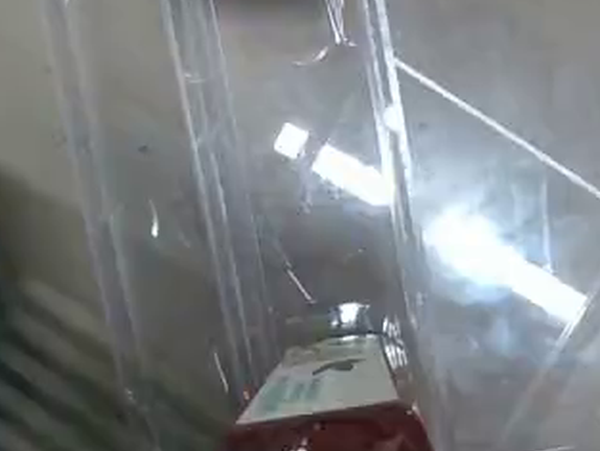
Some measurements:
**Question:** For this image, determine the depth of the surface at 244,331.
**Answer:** Somewhere near 38.6 cm.

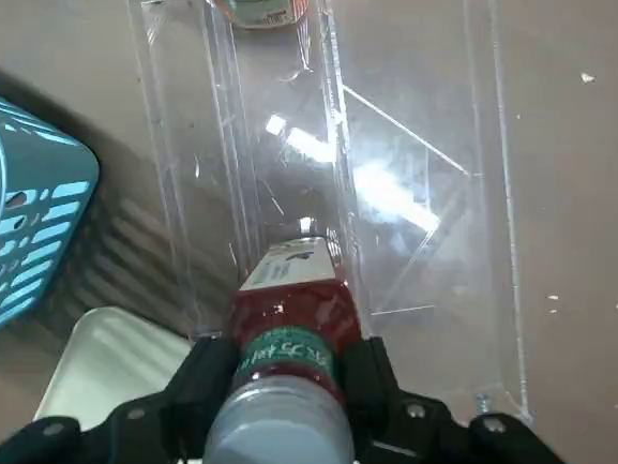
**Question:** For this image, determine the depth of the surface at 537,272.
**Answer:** Somewhere near 37.3 cm.

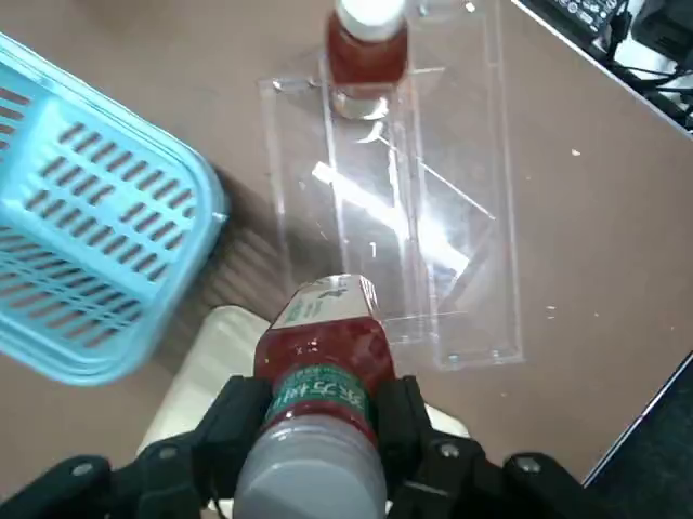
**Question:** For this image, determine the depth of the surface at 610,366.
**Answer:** Somewhere near 54.6 cm.

